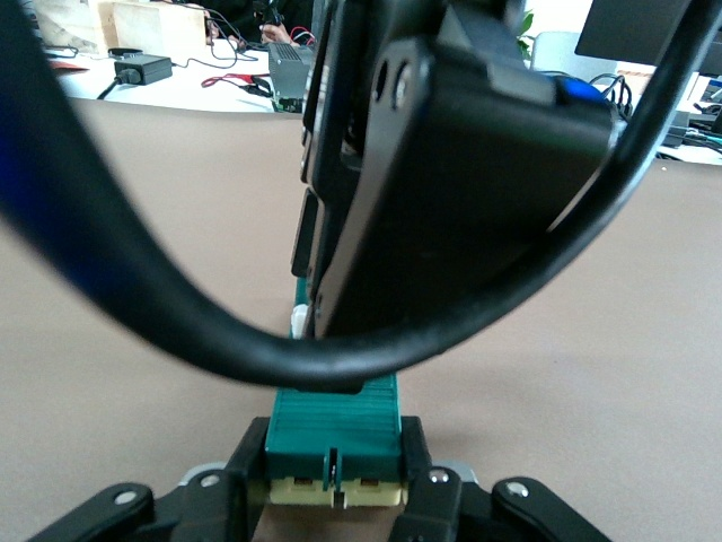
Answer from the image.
Need the left-right offset of the load switch seen at [339, 424] wrt the fingertips. Use centimetres. -> right by 0.2 cm
wrist cam: the load switch seen at [339, 424] above or below the jaws' center line, how far
Use centimetres. -> up by 1.8 cm
